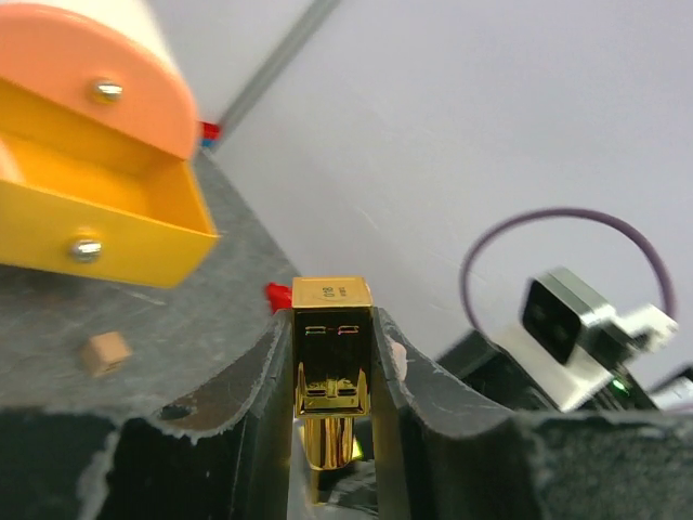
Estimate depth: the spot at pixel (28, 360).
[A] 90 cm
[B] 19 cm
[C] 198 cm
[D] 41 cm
[D] 41 cm
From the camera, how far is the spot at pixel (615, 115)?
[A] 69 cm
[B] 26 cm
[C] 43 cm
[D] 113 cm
[A] 69 cm
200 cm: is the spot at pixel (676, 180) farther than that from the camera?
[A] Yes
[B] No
[B] No
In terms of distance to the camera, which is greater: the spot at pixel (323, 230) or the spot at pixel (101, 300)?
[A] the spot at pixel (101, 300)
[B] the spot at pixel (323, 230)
[B] the spot at pixel (323, 230)
